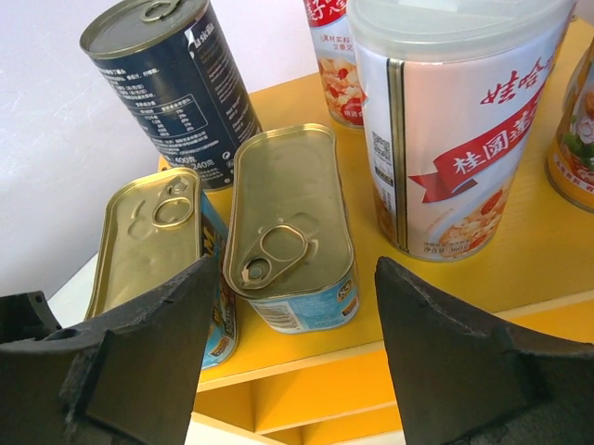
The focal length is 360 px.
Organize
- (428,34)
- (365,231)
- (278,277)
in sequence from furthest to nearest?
1. (365,231)
2. (278,277)
3. (428,34)

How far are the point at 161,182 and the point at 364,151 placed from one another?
0.132 meters

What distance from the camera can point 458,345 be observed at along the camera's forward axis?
0.073 meters

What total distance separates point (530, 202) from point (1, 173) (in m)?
0.780

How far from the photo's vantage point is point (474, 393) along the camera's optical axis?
66 millimetres

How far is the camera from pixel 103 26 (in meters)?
0.205

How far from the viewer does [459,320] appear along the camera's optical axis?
3.27 inches

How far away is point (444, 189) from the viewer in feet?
0.462

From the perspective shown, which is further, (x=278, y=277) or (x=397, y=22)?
(x=278, y=277)

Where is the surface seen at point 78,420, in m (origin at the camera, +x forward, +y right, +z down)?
(0.061, -0.037, 0.034)

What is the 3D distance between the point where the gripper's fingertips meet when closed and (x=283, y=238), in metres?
0.016

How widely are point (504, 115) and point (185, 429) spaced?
0.139m

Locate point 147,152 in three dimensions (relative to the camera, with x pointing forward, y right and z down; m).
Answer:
(0.823, -0.348, -0.159)

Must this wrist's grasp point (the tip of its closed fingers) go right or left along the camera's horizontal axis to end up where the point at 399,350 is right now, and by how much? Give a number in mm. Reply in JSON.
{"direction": "right", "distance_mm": 33}

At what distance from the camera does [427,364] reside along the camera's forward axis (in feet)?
0.295

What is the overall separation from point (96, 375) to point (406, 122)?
0.111 m

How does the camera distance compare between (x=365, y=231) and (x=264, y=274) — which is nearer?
(x=264, y=274)

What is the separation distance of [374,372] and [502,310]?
6.76 inches

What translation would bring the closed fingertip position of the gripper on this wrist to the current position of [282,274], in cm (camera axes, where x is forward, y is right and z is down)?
(0.1, -0.5, 0.5)

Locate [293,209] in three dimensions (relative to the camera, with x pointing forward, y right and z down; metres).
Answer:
(0.169, -0.003, -0.006)

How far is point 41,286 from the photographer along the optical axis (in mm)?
754

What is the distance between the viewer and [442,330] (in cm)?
8.1

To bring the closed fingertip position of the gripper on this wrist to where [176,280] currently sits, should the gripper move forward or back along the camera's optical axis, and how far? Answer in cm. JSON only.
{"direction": "back", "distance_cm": 3.4}

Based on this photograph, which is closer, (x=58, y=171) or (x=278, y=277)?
(x=278, y=277)

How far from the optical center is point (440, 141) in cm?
12.2

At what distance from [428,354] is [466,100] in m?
0.074

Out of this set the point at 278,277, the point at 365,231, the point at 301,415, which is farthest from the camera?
the point at 301,415
